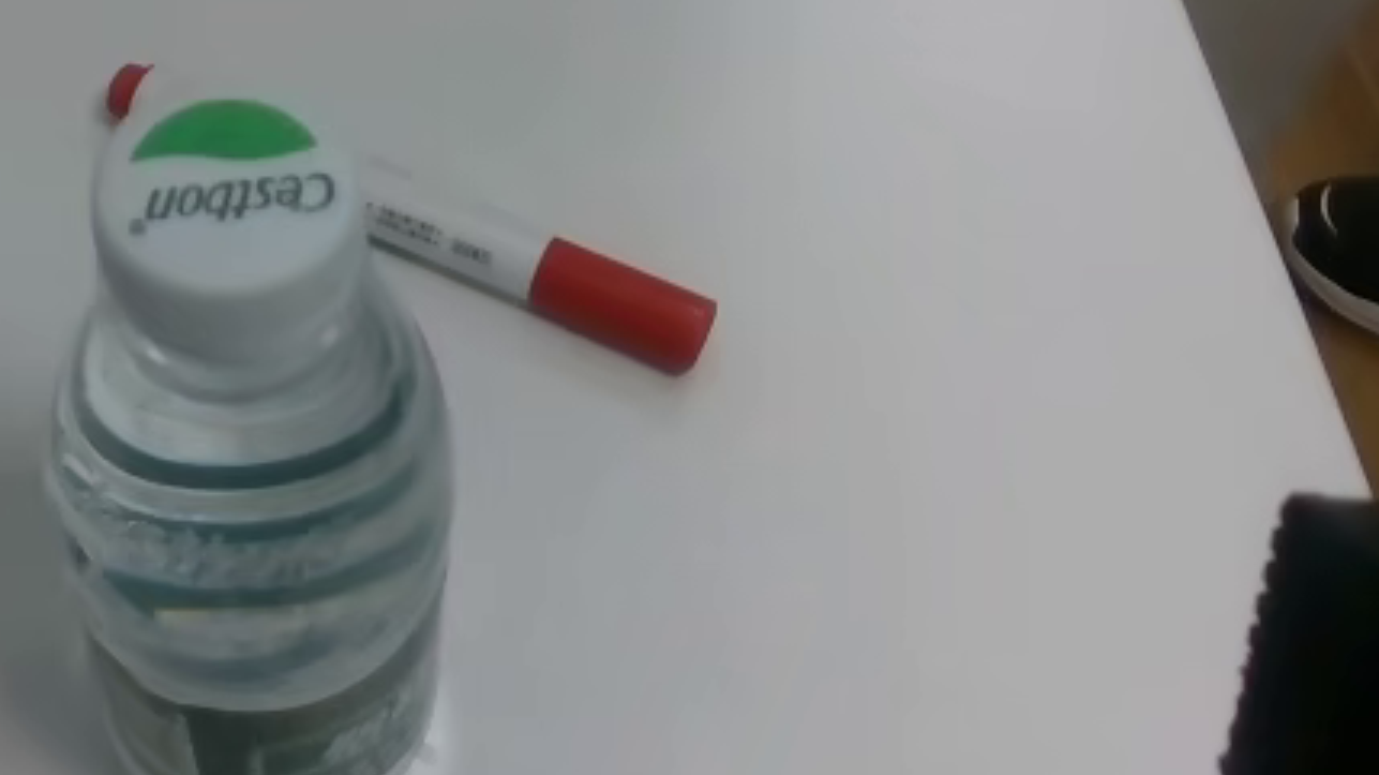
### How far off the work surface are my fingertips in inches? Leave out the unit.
9.9

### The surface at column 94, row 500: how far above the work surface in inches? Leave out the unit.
4.8

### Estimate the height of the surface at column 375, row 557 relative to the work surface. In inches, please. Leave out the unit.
4.4

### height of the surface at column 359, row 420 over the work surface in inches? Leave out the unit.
5.5

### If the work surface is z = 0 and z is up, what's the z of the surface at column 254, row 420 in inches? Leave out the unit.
6.0

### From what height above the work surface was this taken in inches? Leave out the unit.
14.4

